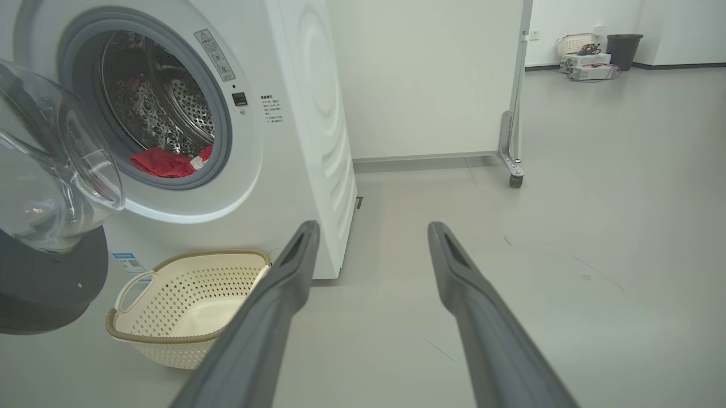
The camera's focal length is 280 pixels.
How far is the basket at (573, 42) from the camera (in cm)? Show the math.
Physical size ≈ 27.8 cm
Endpoints: (557, 47), (593, 38)
Apparent size = √((593 − 557)² + (47 − 38)²) = 37 px
Depth = focal length × physical size ÷ apparent size = 280 × 27.8 ÷ 37 = 210.4 cm
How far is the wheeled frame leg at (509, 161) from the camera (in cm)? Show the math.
Physical size ≈ 25.6 cm
Endpoints: (501, 119), (515, 187)
Apparent size = √((515 − 501)² + (187 − 119)²) = 69 px
Depth = focal length × physical size ÷ apparent size = 280 × 25.6 ÷ 69 = 103.9 cm
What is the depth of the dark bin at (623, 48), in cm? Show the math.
Physical size ≈ 25.7 cm
Endpoints: (622, 70), (625, 35)
Apparent size = √((625 − 622)² + (70 − 35)²) = 35 px
Depth = focal length × physical size ÷ apparent size = 280 × 25.7 ÷ 35 = 205.6 cm
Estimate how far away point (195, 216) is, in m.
0.61
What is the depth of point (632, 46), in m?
1.97
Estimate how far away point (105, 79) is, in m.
0.54
